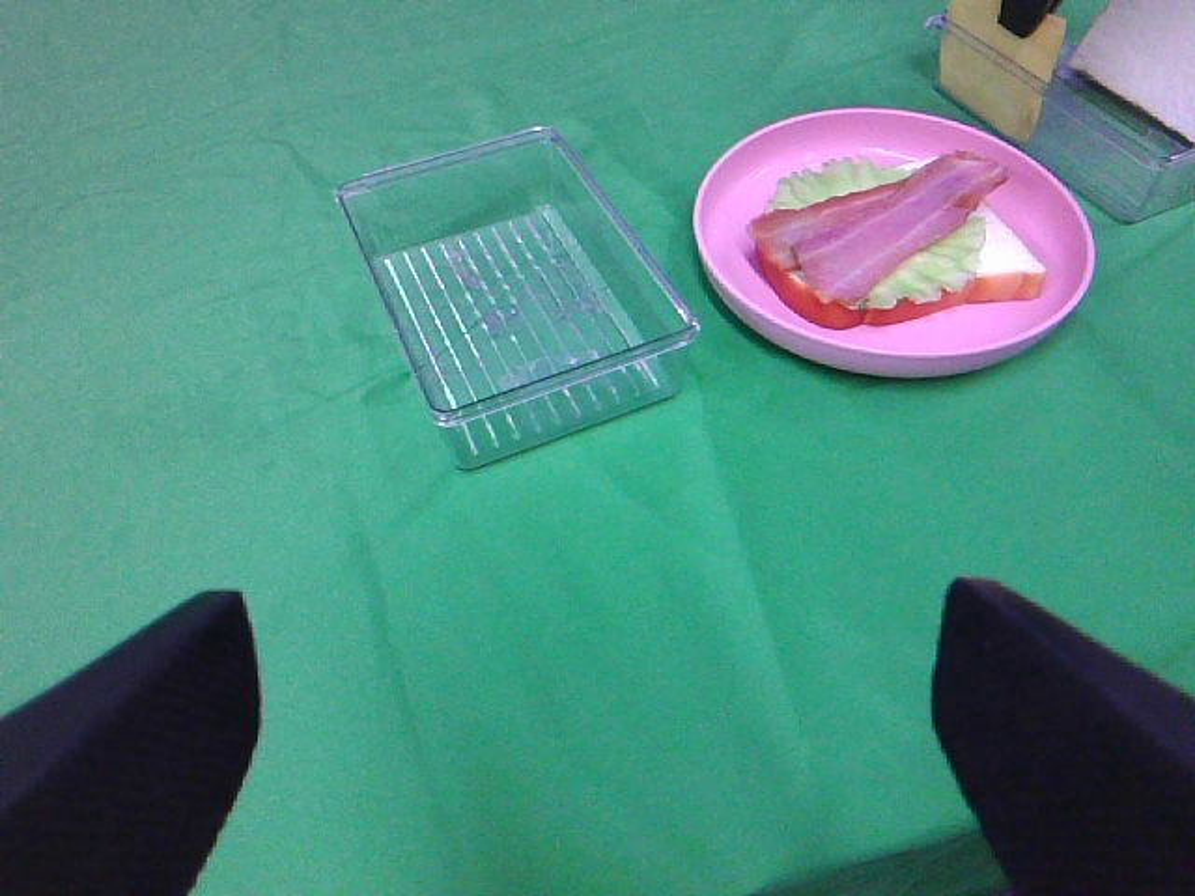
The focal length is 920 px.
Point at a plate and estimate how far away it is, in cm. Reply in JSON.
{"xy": [968, 336], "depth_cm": 47.9}
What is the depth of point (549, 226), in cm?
55.8
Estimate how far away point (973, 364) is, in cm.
45.0
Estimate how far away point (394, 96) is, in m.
0.66
